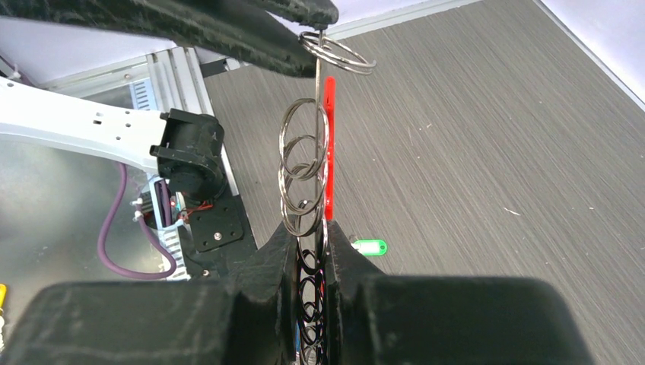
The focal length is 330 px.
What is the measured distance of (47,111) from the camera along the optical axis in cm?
33.7

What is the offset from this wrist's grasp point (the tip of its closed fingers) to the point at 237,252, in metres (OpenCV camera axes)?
(-0.111, 0.075, 0.314)

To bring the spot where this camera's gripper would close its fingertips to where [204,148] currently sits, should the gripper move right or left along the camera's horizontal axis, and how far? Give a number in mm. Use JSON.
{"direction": "left", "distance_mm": 130}

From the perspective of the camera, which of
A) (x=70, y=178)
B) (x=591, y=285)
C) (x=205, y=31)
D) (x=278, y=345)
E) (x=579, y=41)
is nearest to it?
(x=278, y=345)

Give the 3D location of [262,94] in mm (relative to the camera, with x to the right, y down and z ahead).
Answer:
(-101, -164, 587)

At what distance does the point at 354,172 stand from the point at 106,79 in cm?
48.6

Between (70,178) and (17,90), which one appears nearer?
(17,90)

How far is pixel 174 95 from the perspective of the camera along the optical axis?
580 mm

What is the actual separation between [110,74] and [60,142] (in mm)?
317

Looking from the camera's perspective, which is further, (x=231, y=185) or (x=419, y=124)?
(x=419, y=124)

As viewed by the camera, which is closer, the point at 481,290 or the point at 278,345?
the point at 481,290

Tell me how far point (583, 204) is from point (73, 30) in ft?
2.831

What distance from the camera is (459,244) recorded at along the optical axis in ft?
1.549

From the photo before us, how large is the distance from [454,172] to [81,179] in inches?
23.14

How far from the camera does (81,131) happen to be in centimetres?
34.3

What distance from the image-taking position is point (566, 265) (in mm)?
460

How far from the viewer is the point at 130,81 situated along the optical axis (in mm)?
598

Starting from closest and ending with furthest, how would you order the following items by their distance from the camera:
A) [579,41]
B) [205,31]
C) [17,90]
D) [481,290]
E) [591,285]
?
[481,290] < [205,31] < [17,90] < [591,285] < [579,41]

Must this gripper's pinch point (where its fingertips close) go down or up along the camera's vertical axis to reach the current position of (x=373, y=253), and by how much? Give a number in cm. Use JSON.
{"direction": "down", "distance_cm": 7.6}

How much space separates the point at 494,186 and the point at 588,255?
15.7 centimetres

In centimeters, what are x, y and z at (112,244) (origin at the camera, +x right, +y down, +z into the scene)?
(-29.6, 8.3, 46.8)

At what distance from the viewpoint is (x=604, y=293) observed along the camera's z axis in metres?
0.445

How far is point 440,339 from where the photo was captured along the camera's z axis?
0.031 meters

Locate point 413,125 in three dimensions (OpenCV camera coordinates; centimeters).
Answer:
(16.1, -10.3, 55.9)

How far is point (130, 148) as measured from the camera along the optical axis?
1.168 feet

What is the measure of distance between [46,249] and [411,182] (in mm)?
544

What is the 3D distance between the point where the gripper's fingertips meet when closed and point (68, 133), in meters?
0.328
